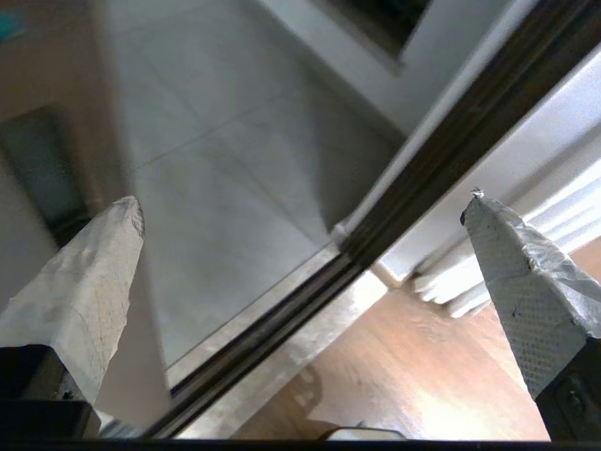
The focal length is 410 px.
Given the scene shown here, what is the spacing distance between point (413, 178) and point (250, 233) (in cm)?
56.5

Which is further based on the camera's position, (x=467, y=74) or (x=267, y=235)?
(x=267, y=235)

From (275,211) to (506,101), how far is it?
0.796 m

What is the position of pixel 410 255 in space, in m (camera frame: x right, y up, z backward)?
(0.318, -0.089, -1.207)

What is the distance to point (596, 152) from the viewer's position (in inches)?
28.07

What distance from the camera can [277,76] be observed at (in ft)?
5.410

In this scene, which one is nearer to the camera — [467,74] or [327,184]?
[467,74]

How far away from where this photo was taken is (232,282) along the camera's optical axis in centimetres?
122.3

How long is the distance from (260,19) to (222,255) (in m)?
1.121

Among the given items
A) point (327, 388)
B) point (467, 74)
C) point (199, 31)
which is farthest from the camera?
point (199, 31)

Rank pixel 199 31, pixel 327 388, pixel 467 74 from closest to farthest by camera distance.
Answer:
pixel 467 74 < pixel 327 388 < pixel 199 31

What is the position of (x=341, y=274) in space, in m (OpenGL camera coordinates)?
(0.128, -0.157, -1.315)

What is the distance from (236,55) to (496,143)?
1.181 metres

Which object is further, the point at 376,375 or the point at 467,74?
the point at 376,375

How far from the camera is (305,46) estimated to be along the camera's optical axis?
170.7 centimetres

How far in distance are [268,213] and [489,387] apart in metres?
0.886

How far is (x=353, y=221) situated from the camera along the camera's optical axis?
1.274 m

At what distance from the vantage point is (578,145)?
0.729 metres

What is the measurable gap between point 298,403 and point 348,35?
4.194 ft

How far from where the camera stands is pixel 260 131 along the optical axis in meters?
1.507

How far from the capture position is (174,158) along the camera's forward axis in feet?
4.428

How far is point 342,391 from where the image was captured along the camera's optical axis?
1.150 meters

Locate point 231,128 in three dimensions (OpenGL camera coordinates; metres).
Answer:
(-0.256, 0.355, -1.473)
